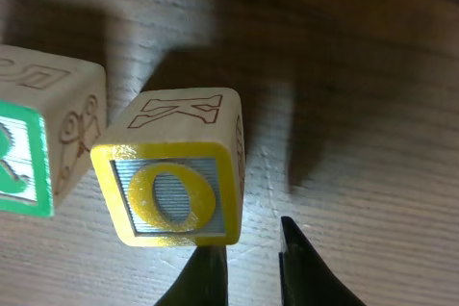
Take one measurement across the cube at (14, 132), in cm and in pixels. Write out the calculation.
Physical size ≈ 4.1 cm
Endpoints: (1, 209), (30, 50)
Apparent size = √((30 − 1)² + (209 − 50)²) = 162 px
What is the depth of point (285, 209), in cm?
10.9
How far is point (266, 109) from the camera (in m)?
0.091
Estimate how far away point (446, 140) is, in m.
0.093
